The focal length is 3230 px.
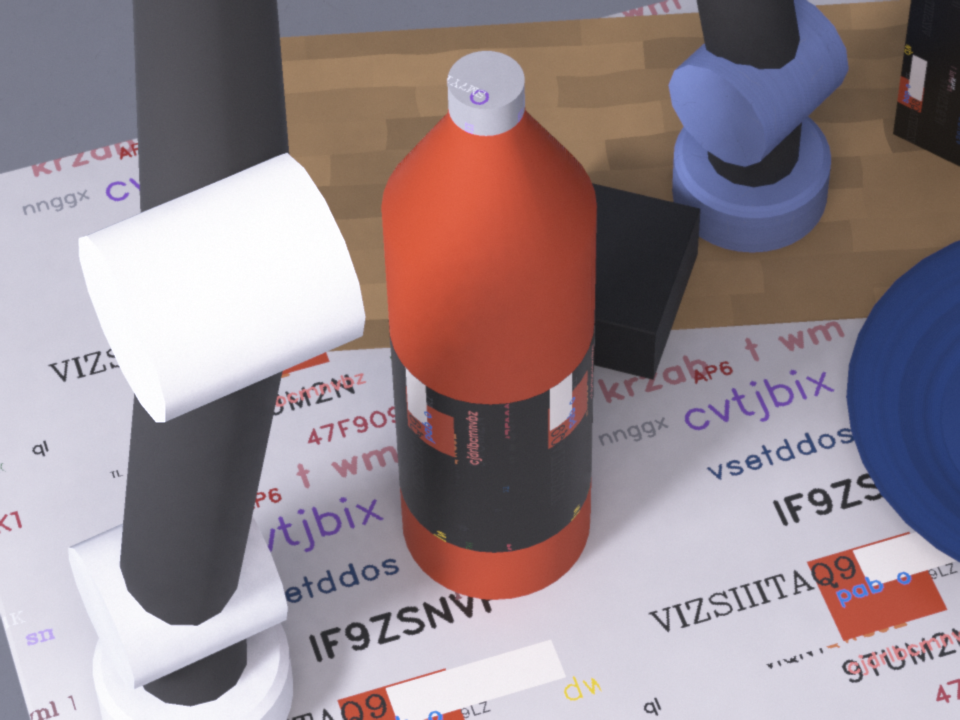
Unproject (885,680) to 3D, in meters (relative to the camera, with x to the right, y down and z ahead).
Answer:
(0.182, 0.144, 1.454)

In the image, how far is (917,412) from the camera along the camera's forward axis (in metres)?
1.53

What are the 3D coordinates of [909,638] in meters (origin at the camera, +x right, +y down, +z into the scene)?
(0.195, 0.126, 1.467)

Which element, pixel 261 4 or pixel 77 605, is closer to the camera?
pixel 261 4

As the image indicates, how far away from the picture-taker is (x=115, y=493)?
152.1cm

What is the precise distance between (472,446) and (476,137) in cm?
17.3

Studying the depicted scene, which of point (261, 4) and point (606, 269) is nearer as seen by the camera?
point (261, 4)

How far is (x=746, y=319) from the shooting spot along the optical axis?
157.3cm

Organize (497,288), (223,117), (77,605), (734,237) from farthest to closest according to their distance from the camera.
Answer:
1. (734,237)
2. (77,605)
3. (497,288)
4. (223,117)

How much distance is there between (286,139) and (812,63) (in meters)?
0.49

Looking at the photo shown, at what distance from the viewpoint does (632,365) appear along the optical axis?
1.55m

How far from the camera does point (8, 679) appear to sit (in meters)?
2.38

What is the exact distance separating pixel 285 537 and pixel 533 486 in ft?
0.49

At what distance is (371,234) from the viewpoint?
1.61 m

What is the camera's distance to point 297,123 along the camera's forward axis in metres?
1.65

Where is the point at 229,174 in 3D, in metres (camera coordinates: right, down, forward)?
(-0.082, -0.061, 1.057)

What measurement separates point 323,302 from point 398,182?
0.28 m

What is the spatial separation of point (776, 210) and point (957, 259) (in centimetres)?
9.1

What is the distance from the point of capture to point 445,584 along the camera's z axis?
148.4cm

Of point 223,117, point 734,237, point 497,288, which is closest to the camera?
point 223,117

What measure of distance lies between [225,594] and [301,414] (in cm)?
22.8

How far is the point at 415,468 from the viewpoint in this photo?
1426 millimetres

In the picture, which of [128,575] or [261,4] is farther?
[128,575]
